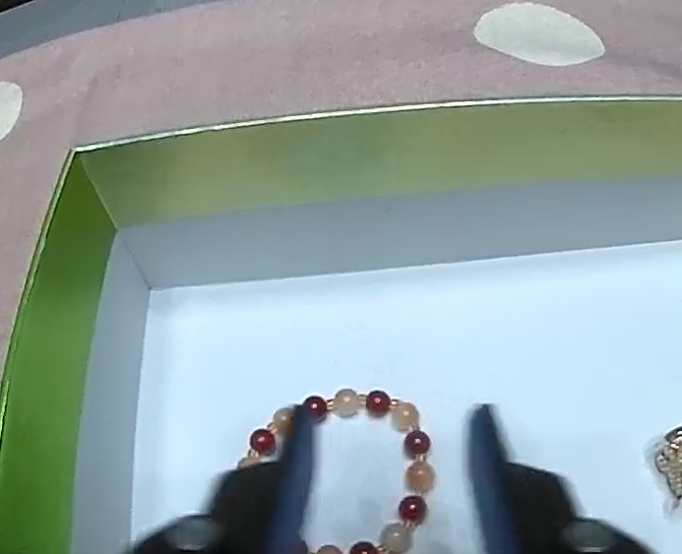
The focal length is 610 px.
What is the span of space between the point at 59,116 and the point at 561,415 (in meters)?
0.278

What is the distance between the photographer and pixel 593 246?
0.211 meters

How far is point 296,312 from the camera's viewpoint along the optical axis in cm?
20.8

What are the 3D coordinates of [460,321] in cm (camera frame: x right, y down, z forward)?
(4.0, 1.5, 20.1)

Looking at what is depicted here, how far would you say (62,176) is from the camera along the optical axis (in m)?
0.153

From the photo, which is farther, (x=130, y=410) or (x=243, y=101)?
(x=243, y=101)

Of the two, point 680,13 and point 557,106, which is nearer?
point 557,106

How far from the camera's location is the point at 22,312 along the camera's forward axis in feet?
0.421

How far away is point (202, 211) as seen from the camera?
184mm

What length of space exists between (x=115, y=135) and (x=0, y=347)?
11.9 centimetres

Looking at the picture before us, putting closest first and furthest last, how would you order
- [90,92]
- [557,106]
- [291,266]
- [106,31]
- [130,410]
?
1. [557,106]
2. [130,410]
3. [291,266]
4. [90,92]
5. [106,31]

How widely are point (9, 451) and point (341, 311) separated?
121 millimetres

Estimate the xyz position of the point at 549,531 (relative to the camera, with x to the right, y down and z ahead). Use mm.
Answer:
(31, 39, 82)

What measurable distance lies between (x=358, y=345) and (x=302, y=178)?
0.059 metres

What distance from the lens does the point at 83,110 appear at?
0.291 m

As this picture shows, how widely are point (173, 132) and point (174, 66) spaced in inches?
6.57

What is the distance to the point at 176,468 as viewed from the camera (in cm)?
17.9

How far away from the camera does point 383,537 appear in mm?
161

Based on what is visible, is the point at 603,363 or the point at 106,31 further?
the point at 106,31

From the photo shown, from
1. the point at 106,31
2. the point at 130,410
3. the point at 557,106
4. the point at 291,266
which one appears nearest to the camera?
the point at 557,106

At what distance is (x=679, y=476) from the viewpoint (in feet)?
0.507

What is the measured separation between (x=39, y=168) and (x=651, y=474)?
29.0 cm

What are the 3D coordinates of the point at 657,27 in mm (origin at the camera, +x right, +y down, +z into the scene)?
(189, -151, 306)
